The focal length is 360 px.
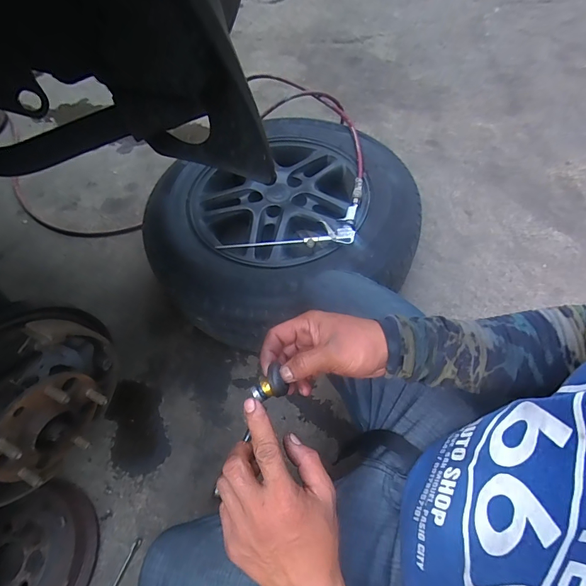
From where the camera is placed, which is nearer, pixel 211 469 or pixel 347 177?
pixel 211 469

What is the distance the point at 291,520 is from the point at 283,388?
4.38 inches

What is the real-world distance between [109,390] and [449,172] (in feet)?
3.896

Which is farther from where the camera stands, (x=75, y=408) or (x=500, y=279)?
(x=500, y=279)

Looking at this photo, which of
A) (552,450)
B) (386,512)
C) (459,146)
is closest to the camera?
(552,450)

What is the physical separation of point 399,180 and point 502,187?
1.714ft

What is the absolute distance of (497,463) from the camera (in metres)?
0.270

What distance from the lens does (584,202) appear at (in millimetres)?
1120

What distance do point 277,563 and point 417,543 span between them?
132 millimetres

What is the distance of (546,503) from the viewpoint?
8.30 inches

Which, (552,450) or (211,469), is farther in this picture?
(211,469)

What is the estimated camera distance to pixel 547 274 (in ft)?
3.189

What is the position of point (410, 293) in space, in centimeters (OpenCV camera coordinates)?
(31.5, 0.1, 96.9)

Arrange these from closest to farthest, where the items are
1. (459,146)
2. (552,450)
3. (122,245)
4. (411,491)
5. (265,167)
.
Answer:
(552,450) → (411,491) → (265,167) → (122,245) → (459,146)

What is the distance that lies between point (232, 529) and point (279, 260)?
0.566 meters

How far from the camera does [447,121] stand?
4.500 ft

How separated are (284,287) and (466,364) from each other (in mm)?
424

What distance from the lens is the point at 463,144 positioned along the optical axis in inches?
50.97

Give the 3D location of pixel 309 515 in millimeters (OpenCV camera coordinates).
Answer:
(13, 177, 281)

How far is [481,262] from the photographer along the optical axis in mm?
1025

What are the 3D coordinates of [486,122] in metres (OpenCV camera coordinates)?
(0.710, -0.627, 1.352)

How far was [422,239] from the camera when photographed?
3.502 feet

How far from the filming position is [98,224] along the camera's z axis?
1.195 metres
